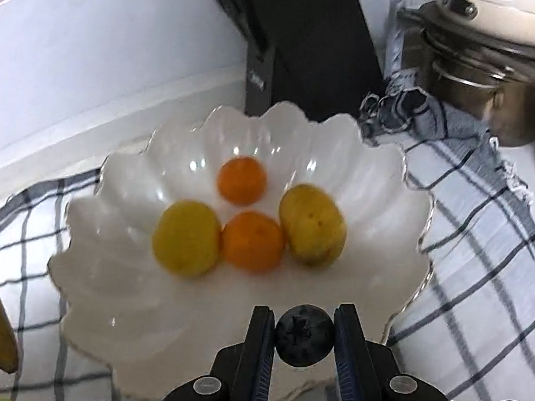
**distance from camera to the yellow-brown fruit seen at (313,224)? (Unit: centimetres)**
27.4 centimetres.

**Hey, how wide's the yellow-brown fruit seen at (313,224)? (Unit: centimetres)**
4.7 centimetres.

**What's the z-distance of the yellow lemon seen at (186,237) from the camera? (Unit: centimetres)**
25.6 centimetres.

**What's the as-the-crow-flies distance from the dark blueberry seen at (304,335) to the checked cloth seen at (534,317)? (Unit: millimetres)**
228 millimetres.

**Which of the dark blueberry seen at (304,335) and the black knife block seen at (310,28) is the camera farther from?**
The black knife block.

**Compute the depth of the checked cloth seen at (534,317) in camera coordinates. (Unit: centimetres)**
24.3 centimetres.

